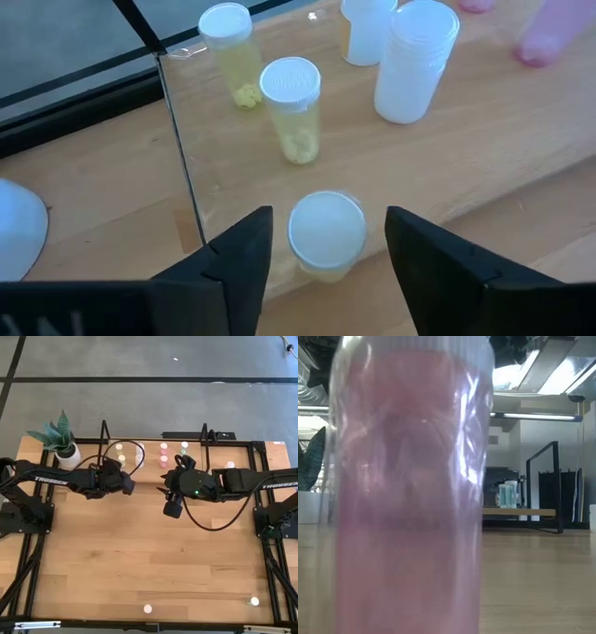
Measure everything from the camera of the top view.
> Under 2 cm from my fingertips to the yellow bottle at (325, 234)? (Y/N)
Y
